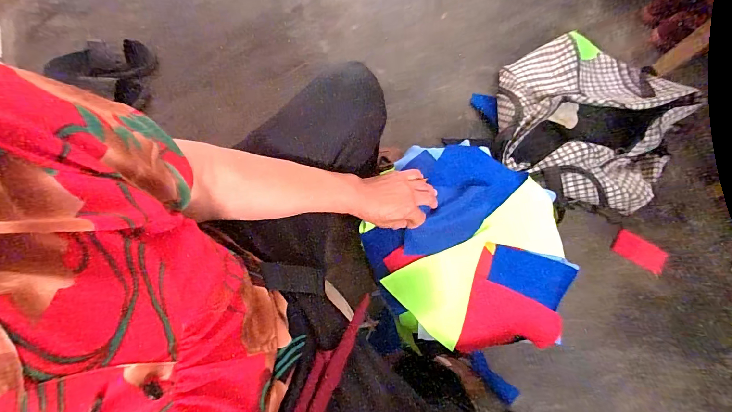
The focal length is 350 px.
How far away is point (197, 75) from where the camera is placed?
1.001m

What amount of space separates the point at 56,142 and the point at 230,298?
0.173m

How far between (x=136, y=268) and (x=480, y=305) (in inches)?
18.67

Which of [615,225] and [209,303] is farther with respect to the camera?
[615,225]

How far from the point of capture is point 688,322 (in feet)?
2.863

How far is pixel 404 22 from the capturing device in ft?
3.432

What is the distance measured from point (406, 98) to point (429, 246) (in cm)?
57.8

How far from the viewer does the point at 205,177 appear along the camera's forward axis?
366 millimetres

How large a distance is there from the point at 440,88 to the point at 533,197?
20.33 inches

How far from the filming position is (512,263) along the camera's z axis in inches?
22.05

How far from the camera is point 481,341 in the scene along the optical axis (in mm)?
564

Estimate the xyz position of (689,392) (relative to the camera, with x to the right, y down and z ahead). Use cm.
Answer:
(77.2, 44.6, 83.0)

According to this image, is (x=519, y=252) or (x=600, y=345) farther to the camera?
(x=600, y=345)

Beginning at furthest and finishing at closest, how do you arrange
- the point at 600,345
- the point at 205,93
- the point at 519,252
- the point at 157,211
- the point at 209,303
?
the point at 205,93
the point at 600,345
the point at 519,252
the point at 209,303
the point at 157,211

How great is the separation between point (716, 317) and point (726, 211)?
0.272m

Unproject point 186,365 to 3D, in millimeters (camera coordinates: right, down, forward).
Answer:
(-126, 112, 244)

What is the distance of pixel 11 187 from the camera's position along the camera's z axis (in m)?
0.178

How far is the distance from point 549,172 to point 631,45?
529 millimetres

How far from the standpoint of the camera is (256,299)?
369 millimetres

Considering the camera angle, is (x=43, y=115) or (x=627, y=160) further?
(x=627, y=160)

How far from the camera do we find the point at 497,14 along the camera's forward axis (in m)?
1.046

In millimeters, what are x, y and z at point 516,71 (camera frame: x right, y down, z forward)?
(410, -366, 947)

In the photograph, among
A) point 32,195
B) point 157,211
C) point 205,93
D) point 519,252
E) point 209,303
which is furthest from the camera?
point 205,93
